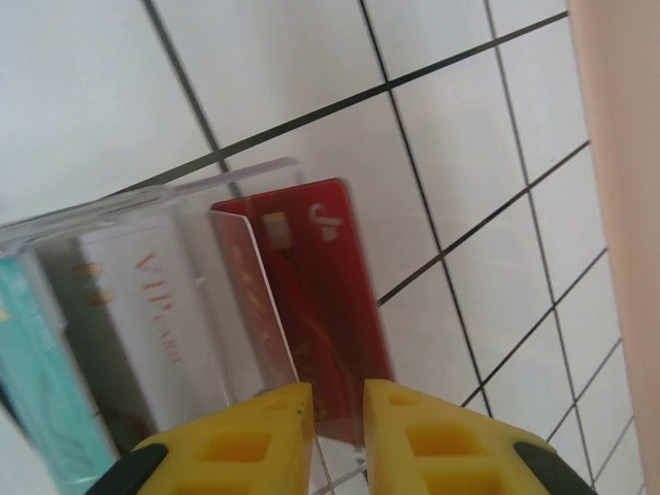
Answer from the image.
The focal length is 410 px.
[INFO] the point at column 489, row 440 camera depth: 6.3 cm
[INFO] more distant of the point at column 338, row 419 / the point at column 581, row 368: the point at column 581, row 368
[INFO] range the point at column 474, row 55 to the point at column 338, row 419: 22.5 cm
[INFO] the point at column 29, row 51 camera distance: 12.6 cm
[INFO] estimated depth of the point at column 644, row 309: 38.6 cm
[INFO] the point at column 218, row 18 compared to the point at column 474, row 55, nearer: the point at column 218, row 18
[INFO] line length the point at column 29, row 51 to the point at column 489, row 440: 16.3 cm
